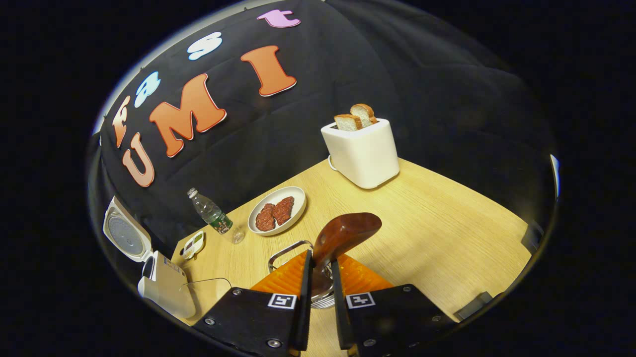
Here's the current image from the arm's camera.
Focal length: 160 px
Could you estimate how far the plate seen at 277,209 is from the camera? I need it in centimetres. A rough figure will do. The camera is 44 centimetres from the plate seen at 277,209.
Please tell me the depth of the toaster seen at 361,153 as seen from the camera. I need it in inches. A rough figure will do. The toaster seen at 361,153 sits about 12 inches away.
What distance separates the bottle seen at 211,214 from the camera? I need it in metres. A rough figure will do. Roughly 0.34 metres.
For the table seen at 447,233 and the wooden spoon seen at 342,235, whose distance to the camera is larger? the table
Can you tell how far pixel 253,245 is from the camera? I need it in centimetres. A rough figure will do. Depth: 36 centimetres.
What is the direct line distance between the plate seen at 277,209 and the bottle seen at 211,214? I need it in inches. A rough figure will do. Estimated: 8 inches.
